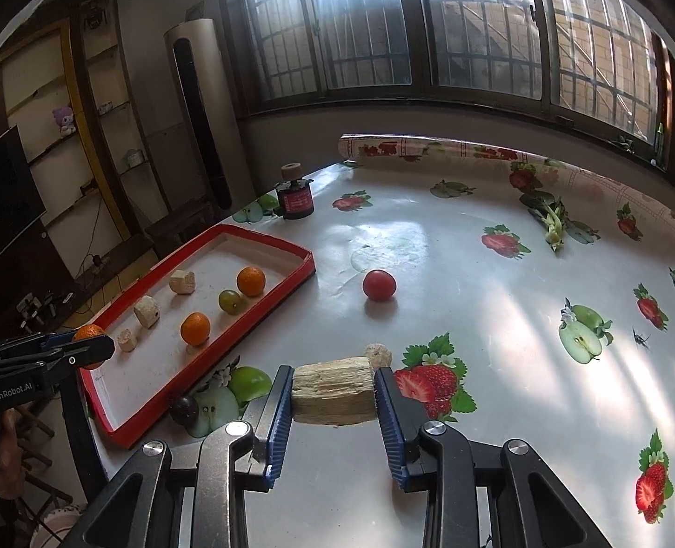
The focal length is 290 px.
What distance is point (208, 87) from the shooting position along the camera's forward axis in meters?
1.48

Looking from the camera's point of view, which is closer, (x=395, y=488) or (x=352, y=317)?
(x=395, y=488)

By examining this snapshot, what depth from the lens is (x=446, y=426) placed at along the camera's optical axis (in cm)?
7.2

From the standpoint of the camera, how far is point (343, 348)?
0.846 feet

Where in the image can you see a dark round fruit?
(184,408)

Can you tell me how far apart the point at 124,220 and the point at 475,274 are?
219.6 cm

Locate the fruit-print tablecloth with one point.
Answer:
[489,399]

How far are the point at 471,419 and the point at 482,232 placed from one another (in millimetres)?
285

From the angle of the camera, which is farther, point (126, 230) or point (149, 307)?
point (126, 230)

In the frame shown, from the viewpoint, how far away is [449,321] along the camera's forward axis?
0.868 feet

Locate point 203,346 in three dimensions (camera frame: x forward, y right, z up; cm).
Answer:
(27.6, -14.4, -7.5)

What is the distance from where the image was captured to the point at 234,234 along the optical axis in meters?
0.43

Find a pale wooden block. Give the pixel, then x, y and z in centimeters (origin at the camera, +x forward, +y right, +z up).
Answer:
[333,392], at (10.2, -0.1, -4.5)

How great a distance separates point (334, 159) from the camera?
170.6 cm

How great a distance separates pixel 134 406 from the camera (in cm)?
21.7

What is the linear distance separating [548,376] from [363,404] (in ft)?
0.68

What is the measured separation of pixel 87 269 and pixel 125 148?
0.91 meters

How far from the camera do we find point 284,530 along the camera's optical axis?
0.439 feet

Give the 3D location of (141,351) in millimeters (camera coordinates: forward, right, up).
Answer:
(276, -235, -88)

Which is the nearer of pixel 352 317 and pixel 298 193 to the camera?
pixel 352 317
